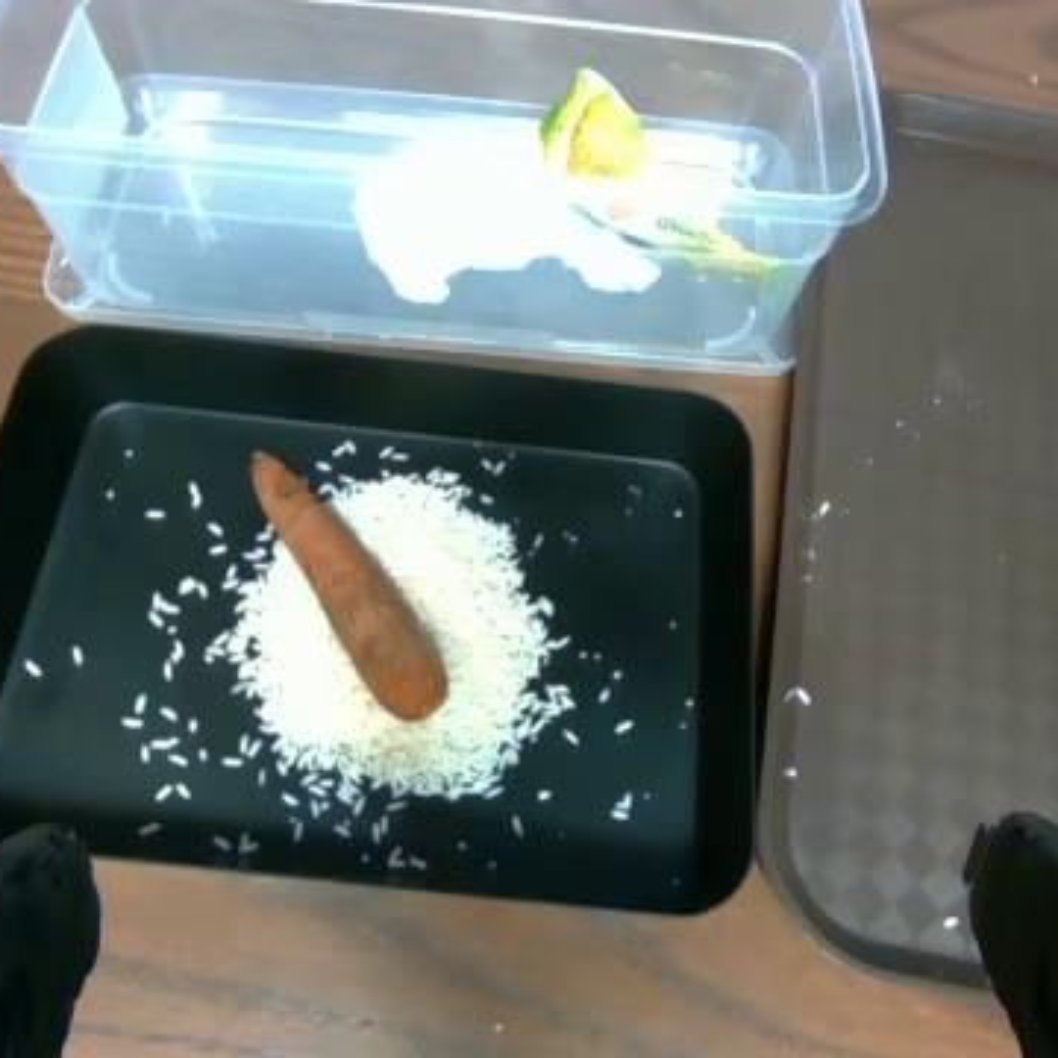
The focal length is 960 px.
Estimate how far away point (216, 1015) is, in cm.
30.1
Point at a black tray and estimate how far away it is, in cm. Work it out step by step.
Location: (145, 412)
Endpoints: (308, 874), (363, 356)
Size in the image = √((363 − 308)² + (874 − 356)²) = 521 px
Actual size ≈ 19.1 cm
Distance = focal length × actual size / size in the image = 960 × 19.1 / 521 = 35.2 cm
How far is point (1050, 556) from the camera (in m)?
0.387
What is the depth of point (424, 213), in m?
0.350
